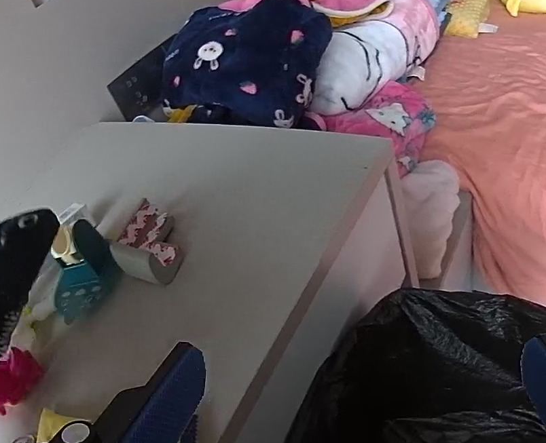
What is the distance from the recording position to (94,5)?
1.819ft

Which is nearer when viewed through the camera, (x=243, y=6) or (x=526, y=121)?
(x=243, y=6)

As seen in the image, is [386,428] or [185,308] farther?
[386,428]

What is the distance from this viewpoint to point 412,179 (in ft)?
2.11

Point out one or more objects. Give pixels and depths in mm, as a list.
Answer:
- black plastic trash bag (431,331): 329 mm

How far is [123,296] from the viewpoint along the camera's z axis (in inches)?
12.59

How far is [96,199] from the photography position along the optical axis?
1.460 feet

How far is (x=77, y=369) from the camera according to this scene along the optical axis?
28.7 centimetres

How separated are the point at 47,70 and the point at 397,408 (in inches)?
25.39

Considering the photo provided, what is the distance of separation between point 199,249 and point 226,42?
359mm

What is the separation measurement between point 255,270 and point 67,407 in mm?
182

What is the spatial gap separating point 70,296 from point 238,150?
0.20 meters

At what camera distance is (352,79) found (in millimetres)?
655

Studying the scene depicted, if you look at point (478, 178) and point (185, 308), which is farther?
point (478, 178)

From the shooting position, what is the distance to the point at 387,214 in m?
0.35

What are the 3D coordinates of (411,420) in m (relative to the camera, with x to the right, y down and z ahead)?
(0.146, 0.224, 0.409)

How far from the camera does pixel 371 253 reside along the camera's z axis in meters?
0.34

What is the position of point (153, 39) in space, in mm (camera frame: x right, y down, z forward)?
(-222, -312, 662)
